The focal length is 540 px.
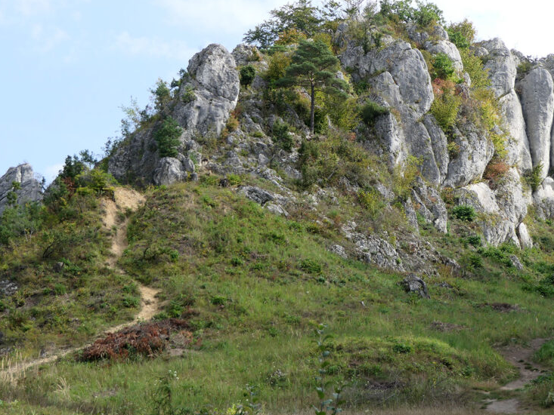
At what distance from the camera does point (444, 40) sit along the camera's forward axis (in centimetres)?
5388

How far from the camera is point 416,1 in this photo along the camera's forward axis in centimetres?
5857

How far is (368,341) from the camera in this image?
1859 cm

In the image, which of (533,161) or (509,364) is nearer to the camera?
(509,364)

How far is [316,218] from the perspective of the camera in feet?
110

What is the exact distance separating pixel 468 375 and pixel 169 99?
30.6 metres

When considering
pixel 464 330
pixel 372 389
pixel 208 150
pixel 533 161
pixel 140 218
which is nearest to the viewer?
pixel 372 389

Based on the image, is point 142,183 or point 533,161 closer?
point 142,183

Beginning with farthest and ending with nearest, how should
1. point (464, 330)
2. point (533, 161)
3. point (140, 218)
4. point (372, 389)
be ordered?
point (533, 161)
point (140, 218)
point (464, 330)
point (372, 389)

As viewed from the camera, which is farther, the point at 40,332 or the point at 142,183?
the point at 142,183

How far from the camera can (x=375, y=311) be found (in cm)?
2417

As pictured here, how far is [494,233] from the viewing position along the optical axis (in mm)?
42380

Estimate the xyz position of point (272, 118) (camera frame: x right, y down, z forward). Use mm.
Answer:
(-340, -6681, 40259)

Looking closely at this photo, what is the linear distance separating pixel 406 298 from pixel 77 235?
16.7 meters

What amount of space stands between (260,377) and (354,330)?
20.2ft

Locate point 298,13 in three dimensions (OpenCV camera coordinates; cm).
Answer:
(236, -2159, 5940)

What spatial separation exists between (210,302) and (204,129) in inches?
668

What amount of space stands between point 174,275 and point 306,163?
1491 centimetres

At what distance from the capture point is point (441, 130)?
45.8 metres

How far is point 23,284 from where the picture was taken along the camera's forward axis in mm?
24094

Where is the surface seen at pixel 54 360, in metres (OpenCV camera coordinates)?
(-7.78, 5.33, 18.84)

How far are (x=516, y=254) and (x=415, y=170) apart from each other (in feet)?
32.3

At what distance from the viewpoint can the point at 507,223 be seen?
1745 inches
